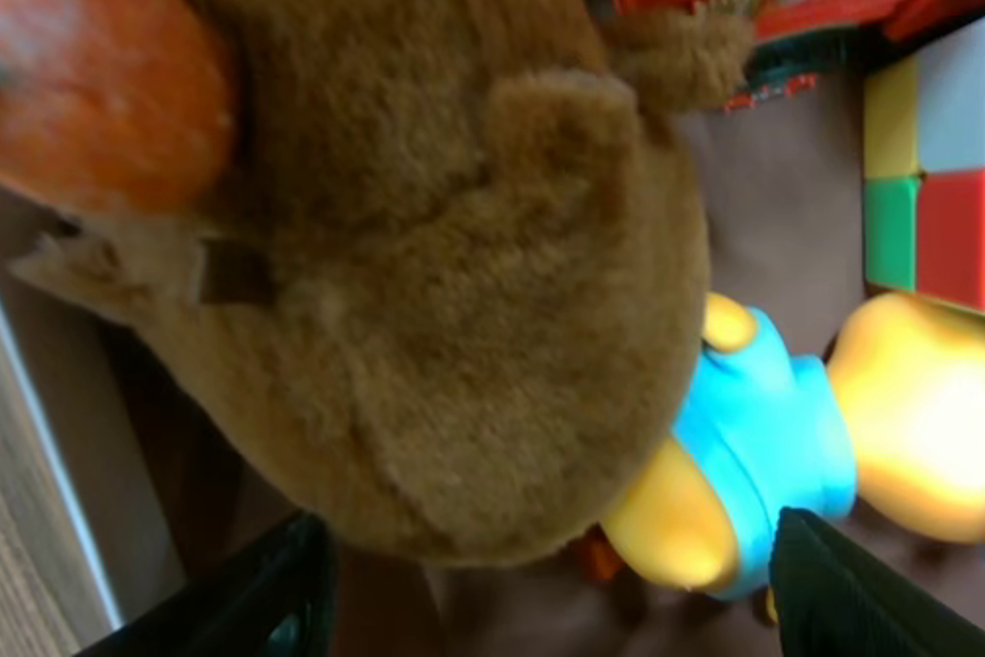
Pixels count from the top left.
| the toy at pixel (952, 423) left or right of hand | Right |
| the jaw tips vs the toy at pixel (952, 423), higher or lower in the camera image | Lower |
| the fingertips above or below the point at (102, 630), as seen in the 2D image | Above |
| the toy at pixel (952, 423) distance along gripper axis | 0.027 meters |
